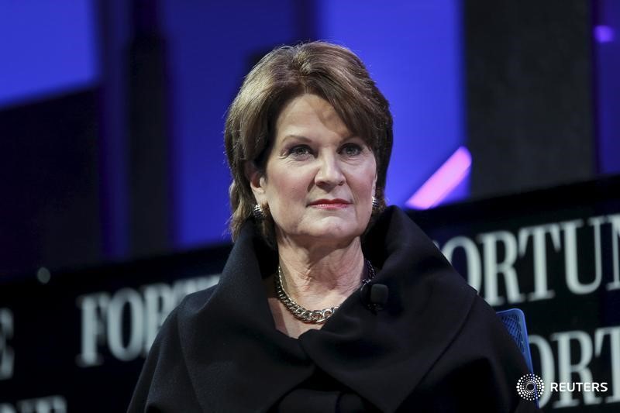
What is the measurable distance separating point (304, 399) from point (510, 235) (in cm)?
192

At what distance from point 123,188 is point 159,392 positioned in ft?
16.9

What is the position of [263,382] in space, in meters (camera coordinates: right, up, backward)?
(-0.09, -0.34, -4.09)

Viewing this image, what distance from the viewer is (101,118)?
9492 mm

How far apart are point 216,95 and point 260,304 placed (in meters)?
4.77

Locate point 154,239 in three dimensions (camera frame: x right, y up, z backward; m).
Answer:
(-0.68, -0.14, -9.18)

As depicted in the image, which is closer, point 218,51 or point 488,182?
point 488,182

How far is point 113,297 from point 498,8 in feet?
5.63

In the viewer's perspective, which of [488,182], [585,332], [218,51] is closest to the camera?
[585,332]

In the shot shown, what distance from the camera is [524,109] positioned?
7.03 metres

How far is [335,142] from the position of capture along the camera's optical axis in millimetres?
4285

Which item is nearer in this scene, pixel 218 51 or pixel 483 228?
pixel 483 228

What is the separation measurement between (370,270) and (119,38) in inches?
199

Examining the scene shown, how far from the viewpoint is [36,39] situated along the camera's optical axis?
973 cm

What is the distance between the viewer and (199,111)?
9.08 metres

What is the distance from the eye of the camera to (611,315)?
536cm

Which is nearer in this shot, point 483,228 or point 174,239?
point 483,228

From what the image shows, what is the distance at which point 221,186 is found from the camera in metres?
8.98

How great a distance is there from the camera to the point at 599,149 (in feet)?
21.9

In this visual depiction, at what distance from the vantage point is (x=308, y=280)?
450 centimetres

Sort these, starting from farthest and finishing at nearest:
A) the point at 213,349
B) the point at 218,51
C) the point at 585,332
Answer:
1. the point at 218,51
2. the point at 585,332
3. the point at 213,349

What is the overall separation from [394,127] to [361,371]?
139 inches

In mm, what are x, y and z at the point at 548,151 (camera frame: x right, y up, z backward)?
(780, 180, -6855)
